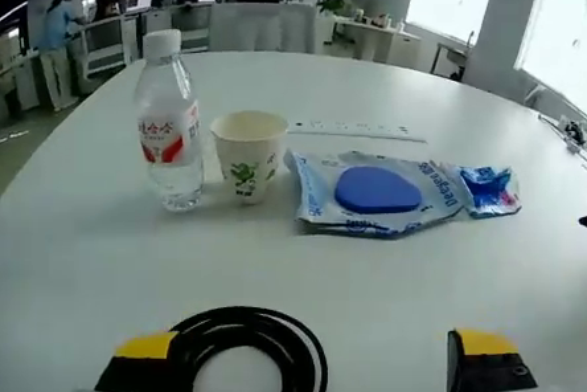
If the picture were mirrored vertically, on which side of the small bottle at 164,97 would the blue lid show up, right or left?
Right.
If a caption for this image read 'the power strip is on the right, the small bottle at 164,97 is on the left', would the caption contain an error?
No.
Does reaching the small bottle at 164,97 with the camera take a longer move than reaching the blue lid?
No.
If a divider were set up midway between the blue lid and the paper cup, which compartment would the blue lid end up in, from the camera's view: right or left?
Right.
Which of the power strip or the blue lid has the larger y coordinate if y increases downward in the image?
The blue lid.
